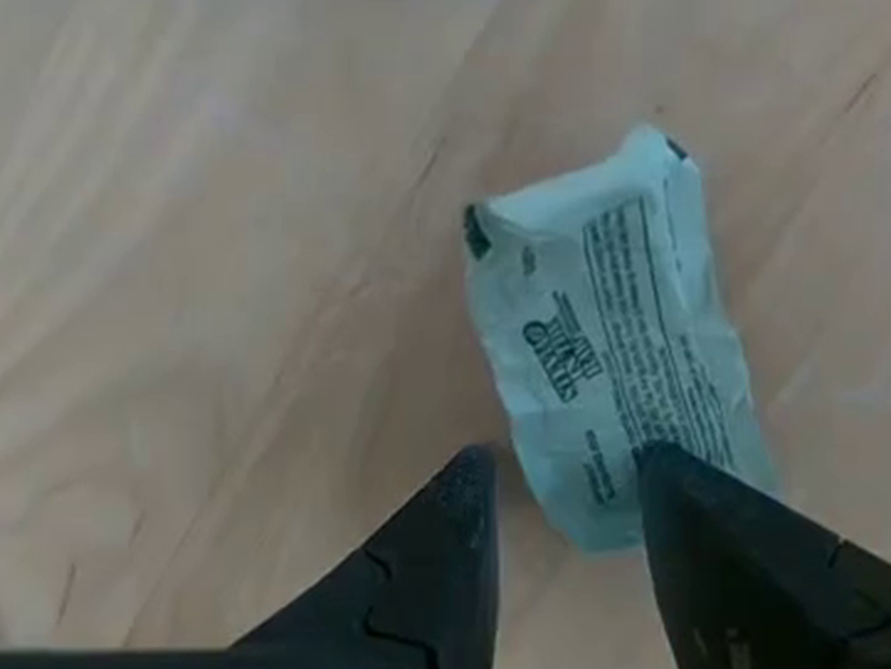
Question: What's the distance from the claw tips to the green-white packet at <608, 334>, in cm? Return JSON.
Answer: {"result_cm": 2.2}

